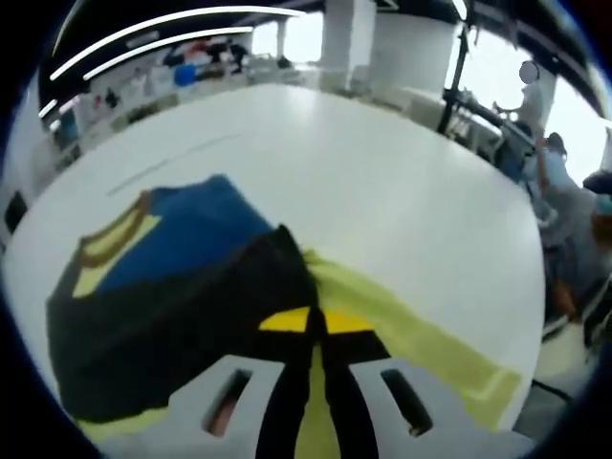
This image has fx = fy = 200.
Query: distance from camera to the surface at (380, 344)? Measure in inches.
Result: About 2.7 inches
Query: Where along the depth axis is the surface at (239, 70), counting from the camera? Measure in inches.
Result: About 68.9 inches
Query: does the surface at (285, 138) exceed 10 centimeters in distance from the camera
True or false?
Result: True
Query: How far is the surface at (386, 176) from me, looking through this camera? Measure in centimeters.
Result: About 25.5 centimeters
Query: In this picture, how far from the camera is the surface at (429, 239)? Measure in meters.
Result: About 0.181 meters
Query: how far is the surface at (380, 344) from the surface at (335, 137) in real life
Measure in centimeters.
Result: About 33.5 centimeters
